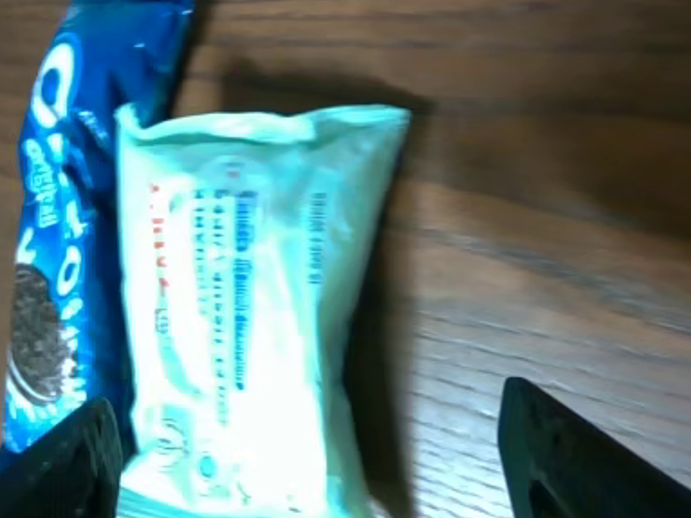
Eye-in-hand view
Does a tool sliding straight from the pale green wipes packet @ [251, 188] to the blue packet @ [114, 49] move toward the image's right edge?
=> No.
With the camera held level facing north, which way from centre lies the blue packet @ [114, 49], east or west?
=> West.
